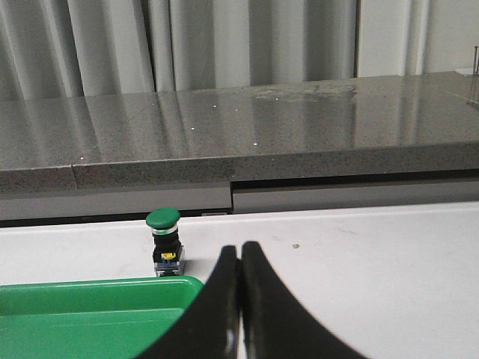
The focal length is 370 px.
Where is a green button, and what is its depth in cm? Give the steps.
Position in the image: (162, 218)
Edge pixels: (146, 218), (179, 218)
Size in pixels = 179 − 146 = 33 px
Physical size ≈ 3.7 cm
Depth = focal length × physical size ÷ size in pixels = 370 × 3.7 ÷ 33 = 41.5 cm
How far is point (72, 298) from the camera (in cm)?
39.1
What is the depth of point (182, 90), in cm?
109.3
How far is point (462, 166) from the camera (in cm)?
51.7
